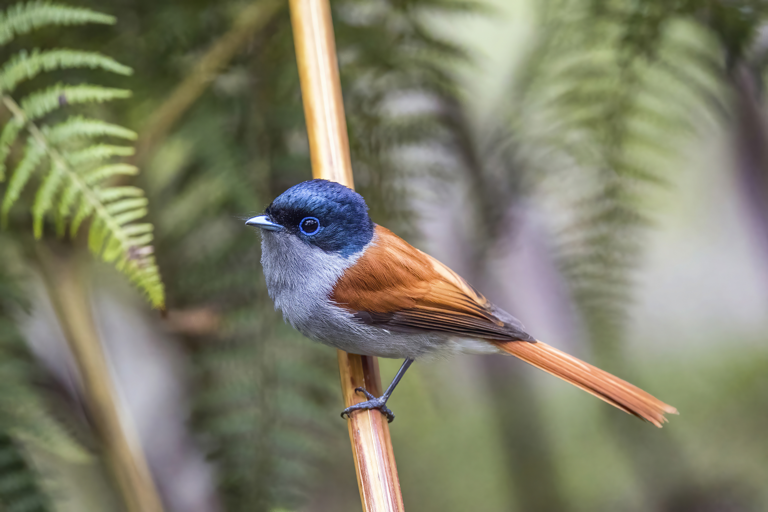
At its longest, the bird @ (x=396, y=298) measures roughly 0.145 metres.
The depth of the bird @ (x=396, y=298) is 0.250 metres.
